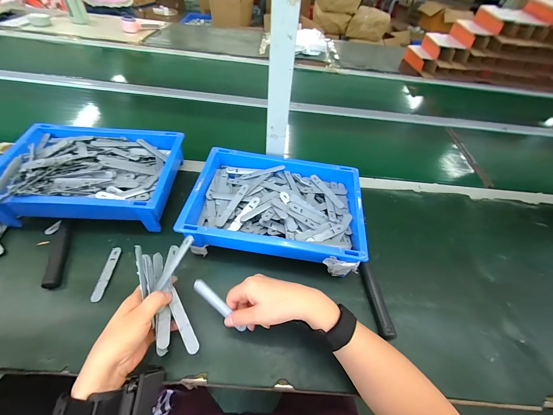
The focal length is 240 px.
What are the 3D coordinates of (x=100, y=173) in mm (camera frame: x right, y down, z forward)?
(-328, -64, 452)

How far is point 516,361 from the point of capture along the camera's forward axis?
379 mm

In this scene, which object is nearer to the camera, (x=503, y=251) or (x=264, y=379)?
(x=264, y=379)

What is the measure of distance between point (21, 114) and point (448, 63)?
2432 mm

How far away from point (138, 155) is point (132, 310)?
0.342 metres

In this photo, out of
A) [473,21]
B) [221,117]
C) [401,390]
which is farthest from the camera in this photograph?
[221,117]

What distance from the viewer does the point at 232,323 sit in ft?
1.094

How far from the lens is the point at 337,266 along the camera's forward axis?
40.9 centimetres

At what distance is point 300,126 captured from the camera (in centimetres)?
173.6

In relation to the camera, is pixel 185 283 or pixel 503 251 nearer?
pixel 185 283

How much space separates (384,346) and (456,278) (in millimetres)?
268

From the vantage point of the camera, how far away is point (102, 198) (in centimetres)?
41.3

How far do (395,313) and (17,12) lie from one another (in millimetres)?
1902

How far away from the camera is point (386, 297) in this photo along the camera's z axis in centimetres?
42.3

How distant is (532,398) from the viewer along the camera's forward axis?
0.354 metres

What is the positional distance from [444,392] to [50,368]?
551 mm

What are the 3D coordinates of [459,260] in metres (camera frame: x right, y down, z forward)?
(0.369, 0.107, 0.493)

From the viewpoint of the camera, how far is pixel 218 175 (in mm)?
505

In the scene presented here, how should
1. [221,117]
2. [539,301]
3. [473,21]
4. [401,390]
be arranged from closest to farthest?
[401,390] → [539,301] → [473,21] → [221,117]

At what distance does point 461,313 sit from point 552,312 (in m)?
0.169

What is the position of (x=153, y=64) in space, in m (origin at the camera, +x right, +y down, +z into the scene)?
(-0.900, -1.048, 1.781)

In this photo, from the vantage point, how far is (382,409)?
0.303 metres
